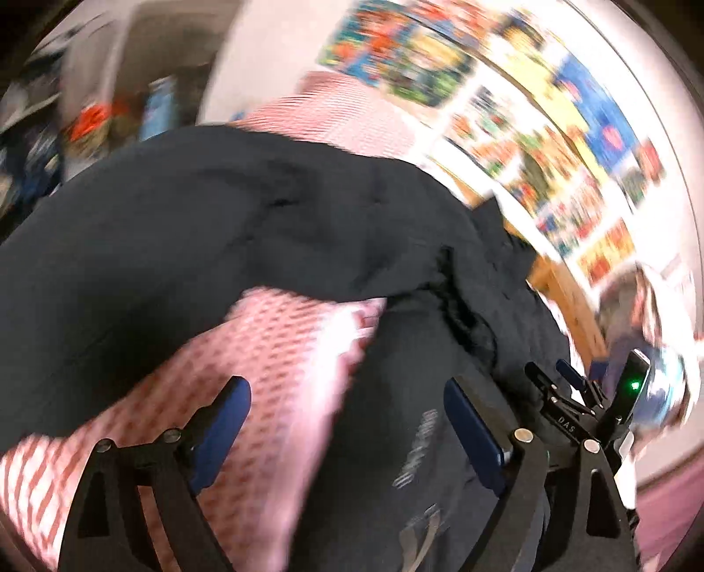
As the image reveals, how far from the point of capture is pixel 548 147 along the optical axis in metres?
0.69

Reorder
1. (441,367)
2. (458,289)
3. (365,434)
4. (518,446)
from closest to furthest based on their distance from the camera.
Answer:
(518,446)
(365,434)
(441,367)
(458,289)

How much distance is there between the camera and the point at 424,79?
68.8 centimetres

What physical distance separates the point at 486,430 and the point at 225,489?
0.11 metres

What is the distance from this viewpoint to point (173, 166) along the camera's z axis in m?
0.12

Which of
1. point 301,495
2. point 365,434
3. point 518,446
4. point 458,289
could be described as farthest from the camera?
point 458,289

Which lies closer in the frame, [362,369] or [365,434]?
[365,434]

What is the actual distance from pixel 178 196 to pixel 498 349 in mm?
345

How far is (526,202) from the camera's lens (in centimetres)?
87.6

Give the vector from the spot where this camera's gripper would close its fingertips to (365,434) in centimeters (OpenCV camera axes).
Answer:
(1.1, 4.0, 1.4)

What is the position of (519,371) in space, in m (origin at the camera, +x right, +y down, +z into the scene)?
(0.221, 0.085, 0.292)

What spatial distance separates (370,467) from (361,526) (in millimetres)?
35

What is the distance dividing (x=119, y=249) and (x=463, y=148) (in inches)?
42.11

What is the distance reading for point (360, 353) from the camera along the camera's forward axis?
193 mm

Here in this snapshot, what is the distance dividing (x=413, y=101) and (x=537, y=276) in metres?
0.88

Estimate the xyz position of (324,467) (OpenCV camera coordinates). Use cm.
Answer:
(-1.2, 8.5, 12.5)

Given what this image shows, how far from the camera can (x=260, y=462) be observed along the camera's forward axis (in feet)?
0.38

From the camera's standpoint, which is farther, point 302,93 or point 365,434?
point 302,93

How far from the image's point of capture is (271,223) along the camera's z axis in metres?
0.18

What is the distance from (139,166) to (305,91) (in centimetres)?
40.1

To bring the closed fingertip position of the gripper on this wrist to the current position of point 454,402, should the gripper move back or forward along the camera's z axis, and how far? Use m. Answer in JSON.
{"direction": "back", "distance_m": 0.034}

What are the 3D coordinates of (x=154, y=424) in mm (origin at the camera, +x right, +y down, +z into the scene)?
(-95, 59, 100)

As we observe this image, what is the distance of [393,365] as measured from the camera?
18.9 cm

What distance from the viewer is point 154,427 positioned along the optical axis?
99 millimetres

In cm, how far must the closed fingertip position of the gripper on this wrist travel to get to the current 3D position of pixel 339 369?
4.7

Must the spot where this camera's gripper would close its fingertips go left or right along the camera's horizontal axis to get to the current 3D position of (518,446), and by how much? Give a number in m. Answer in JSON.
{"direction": "right", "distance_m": 0.050}

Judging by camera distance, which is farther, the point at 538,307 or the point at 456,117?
the point at 456,117
